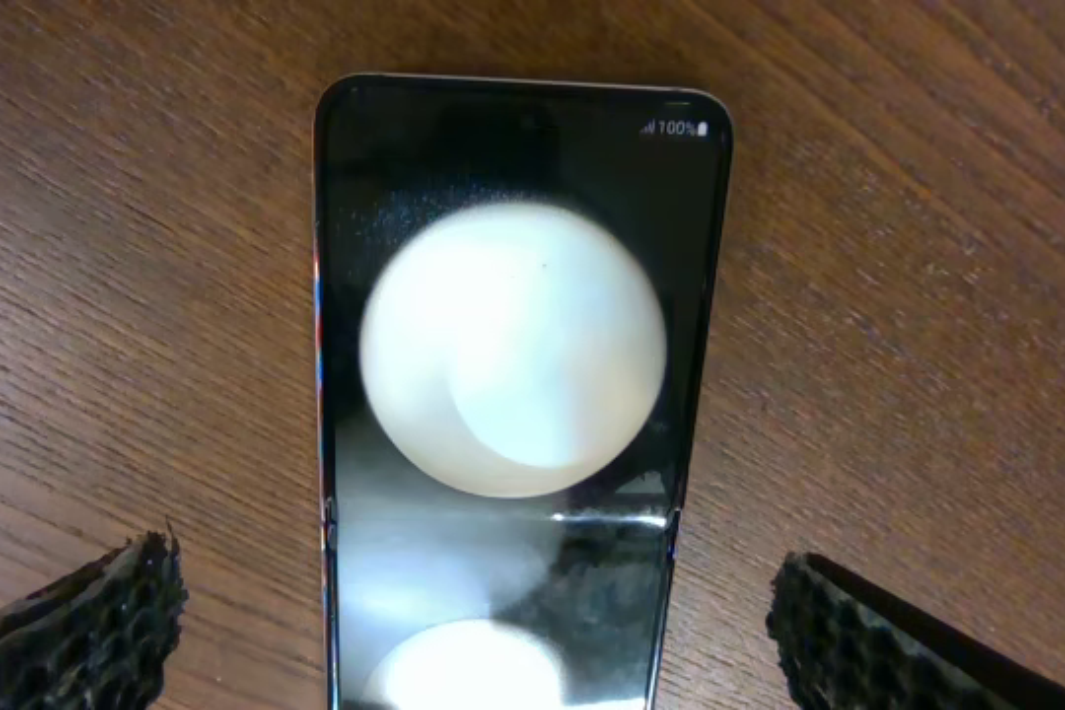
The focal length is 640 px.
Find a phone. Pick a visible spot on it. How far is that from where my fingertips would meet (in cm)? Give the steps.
Where the fingertips would meet: pixel (484, 582), depth ≈ 9.5 cm
Phone: pixel (503, 490), depth ≈ 12.7 cm
Ahead = object depth - fingertip depth = 12.7 - 9.5 = 3.2 cm
Right of the fingertips ≈ 0.4 cm
Down from the fingertips ≈ -0.7 cm
Distance = sqrt(ahead^2 + right^2 + down^2) = sqrt(3.2^2 + 0.4^2 + (-0.7)^2) = 3.3 cm
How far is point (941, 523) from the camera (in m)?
0.142
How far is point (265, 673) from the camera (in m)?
0.147
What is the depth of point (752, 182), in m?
0.123
